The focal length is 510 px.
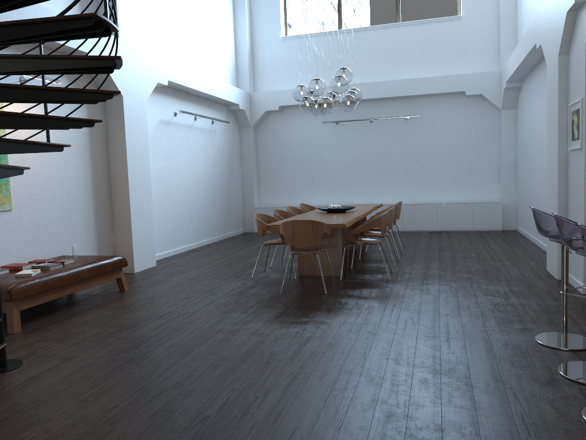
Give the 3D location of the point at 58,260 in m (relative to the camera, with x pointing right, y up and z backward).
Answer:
(-2.61, -0.45, -5.66)

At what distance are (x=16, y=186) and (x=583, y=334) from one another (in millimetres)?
5812

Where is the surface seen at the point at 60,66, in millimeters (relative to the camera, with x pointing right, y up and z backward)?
(-1666, 1103, -3644)

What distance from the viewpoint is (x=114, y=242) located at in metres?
7.46

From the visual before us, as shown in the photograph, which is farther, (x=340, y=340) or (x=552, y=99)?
(x=552, y=99)

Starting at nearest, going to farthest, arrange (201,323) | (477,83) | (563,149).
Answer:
(201,323) < (563,149) < (477,83)

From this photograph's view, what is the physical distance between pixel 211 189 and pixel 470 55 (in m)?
6.29

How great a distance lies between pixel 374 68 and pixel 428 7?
1.82 metres

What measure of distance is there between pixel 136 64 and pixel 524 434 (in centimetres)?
699

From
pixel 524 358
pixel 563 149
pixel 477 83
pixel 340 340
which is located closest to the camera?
pixel 524 358

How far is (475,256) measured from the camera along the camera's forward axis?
7.65 meters

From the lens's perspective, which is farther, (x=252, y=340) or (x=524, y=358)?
(x=252, y=340)

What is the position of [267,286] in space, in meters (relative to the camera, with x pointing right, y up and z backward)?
(-0.31, -0.80, -6.13)

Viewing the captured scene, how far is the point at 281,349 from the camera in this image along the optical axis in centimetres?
386

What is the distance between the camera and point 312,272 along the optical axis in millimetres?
6686

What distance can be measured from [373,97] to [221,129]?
11.3 feet

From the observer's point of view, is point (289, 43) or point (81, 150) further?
point (289, 43)

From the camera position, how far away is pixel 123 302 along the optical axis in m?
5.59

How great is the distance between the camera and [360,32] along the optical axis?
11.6m

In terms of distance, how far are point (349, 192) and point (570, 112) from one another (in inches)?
264

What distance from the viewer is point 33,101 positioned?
3.81m

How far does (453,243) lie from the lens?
30.0 ft

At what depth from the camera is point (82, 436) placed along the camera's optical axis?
2.65m
